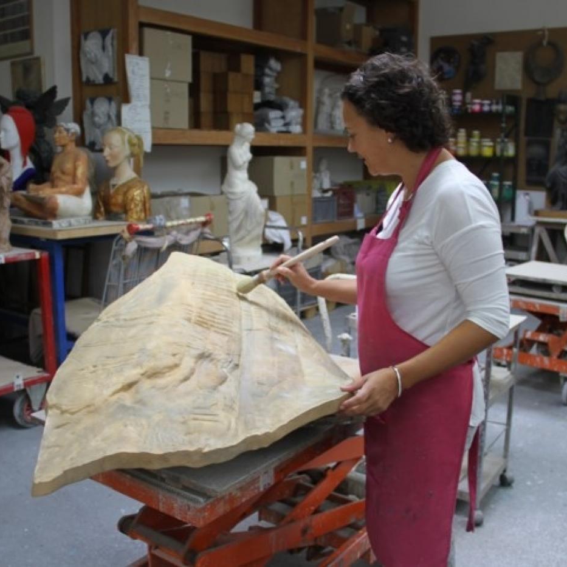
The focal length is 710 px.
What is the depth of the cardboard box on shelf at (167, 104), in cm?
461.3
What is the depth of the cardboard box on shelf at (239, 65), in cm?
525.8
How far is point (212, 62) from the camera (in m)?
5.172
